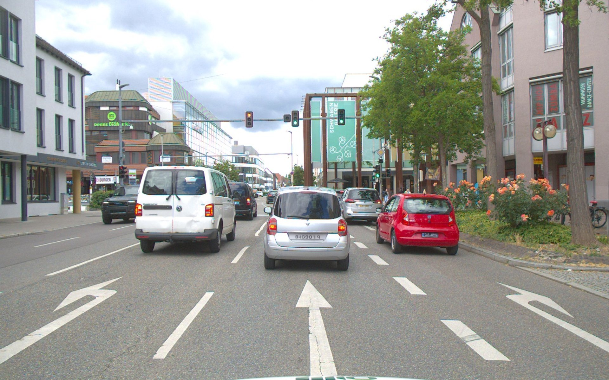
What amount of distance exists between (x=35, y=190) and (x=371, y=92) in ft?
72.0

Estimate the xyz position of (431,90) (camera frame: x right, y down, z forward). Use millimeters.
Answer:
(5693, -4283, 23807)

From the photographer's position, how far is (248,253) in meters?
12.1

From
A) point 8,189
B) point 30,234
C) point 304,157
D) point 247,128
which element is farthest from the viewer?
point 304,157

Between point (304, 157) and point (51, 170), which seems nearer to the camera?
point (51, 170)

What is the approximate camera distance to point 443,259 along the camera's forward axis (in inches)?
460

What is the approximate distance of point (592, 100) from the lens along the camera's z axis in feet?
87.4

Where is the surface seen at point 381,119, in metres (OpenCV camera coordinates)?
(3.48, -3.14, 24.91)

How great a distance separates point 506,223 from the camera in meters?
15.6

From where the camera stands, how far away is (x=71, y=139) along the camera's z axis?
3770 cm

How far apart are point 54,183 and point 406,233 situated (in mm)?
30474

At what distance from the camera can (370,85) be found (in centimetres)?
3095

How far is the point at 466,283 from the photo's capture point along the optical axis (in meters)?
8.62

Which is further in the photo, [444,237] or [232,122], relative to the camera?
[232,122]

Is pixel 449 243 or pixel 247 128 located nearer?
pixel 449 243

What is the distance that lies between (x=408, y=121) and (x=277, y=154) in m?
42.7

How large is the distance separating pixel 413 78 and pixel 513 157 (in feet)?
53.1

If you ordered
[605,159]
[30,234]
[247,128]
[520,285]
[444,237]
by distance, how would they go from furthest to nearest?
[247,128] > [605,159] > [30,234] > [444,237] > [520,285]

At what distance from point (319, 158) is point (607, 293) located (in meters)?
56.8

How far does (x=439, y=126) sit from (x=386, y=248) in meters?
10.9

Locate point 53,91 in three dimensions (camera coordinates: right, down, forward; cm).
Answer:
(-1734, -616, 3465)

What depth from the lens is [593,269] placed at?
9.83m

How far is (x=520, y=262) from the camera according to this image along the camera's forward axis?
35.8 feet
